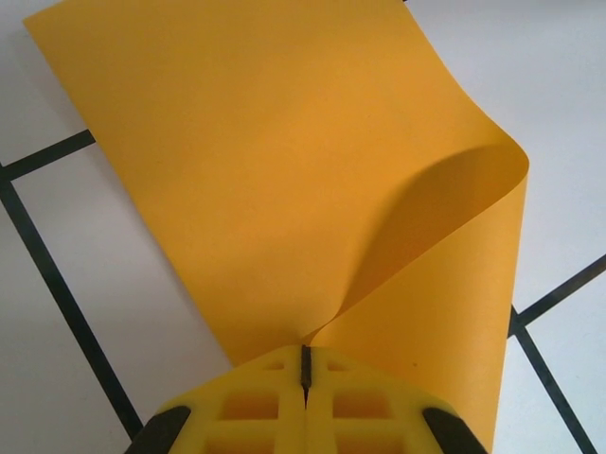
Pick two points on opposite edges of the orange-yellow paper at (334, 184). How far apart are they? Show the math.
Physical size ≈ 9.7 cm
Edges: (182, 279), (471, 100)
Size in the image = √((471 - 182)² + (279 - 100)²) = 340 px
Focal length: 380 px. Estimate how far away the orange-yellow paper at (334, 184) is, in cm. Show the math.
Depth = focal length · physical size / size in the image = 380 · 9.7 / 340 = 10.8 cm
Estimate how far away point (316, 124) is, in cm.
10.3
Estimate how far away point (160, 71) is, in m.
0.098
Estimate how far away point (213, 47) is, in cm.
10.1
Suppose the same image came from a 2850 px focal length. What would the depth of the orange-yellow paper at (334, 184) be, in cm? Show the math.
Depth = focal length · physical size / size in the image = 2850 · 9.7 / 340 = 81.3 cm
